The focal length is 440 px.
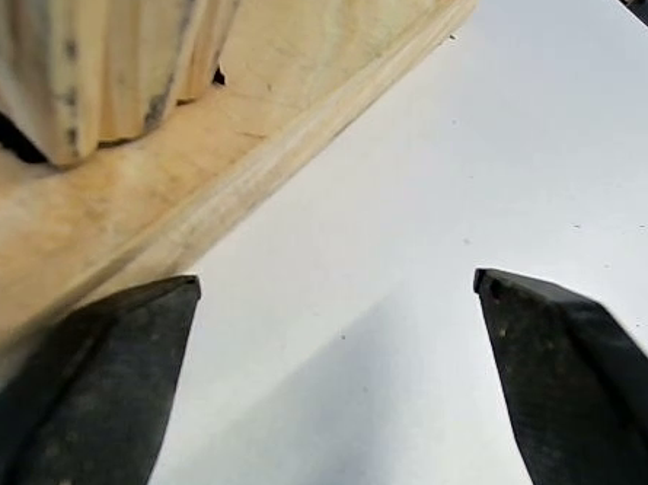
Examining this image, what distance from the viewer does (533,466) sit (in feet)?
0.246

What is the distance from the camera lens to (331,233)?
0.131 metres

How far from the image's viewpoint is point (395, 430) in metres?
0.110

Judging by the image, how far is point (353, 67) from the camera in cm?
13.3

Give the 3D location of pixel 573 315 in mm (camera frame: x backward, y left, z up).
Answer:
(-66, -38, -11)

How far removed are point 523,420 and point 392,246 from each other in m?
0.068

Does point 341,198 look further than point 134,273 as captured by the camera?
Yes

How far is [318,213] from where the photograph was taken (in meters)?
0.132

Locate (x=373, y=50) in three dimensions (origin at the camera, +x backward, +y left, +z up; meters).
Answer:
(-0.141, -0.016, 0.062)

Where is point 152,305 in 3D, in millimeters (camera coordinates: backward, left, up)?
(-75, 28, -10)

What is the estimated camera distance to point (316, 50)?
0.438 feet

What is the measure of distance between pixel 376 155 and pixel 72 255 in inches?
4.10

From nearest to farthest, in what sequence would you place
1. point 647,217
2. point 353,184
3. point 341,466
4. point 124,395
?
point 124,395 → point 341,466 → point 353,184 → point 647,217

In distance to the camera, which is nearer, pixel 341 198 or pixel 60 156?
pixel 60 156

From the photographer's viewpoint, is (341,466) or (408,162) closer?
(341,466)

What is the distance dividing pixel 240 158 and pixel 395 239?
5.6cm

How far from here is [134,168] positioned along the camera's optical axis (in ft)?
0.295

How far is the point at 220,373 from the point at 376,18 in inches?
4.96

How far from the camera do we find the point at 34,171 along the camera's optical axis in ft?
0.271

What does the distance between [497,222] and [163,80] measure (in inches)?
4.94

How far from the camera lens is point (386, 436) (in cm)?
10.9

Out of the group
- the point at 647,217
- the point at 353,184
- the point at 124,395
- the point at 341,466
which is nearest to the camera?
the point at 124,395

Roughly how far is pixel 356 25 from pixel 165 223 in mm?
98
